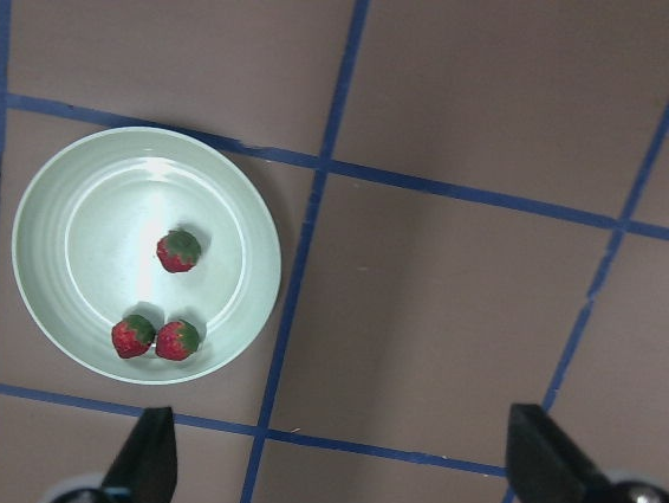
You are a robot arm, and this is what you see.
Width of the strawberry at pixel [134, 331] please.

About 3.3 centimeters across.

